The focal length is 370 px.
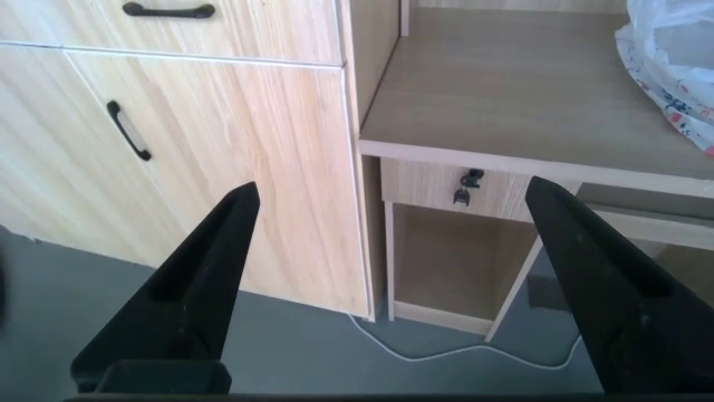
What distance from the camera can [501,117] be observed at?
0.540 meters

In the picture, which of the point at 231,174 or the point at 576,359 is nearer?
the point at 231,174

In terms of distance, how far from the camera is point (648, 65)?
50.2 centimetres

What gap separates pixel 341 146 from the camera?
1.806 feet

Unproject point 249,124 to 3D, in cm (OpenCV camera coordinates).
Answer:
(-16.6, -13.1, 56.6)

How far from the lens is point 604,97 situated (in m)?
0.554

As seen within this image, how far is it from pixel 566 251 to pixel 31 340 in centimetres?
166.4

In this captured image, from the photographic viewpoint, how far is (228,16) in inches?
17.18

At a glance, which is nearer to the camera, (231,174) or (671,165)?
(671,165)

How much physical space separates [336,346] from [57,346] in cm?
93.9

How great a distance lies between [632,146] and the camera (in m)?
0.486

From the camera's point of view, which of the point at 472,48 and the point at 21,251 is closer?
the point at 472,48

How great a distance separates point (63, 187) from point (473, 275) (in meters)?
1.119

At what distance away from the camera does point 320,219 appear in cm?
71.3

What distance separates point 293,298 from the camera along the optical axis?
1.063m

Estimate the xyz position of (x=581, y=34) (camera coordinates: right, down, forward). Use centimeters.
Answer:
(42.0, -32.6, 67.4)

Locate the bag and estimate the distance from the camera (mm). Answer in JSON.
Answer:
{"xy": [675, 67], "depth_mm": 460}

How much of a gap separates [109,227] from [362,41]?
3.218 ft
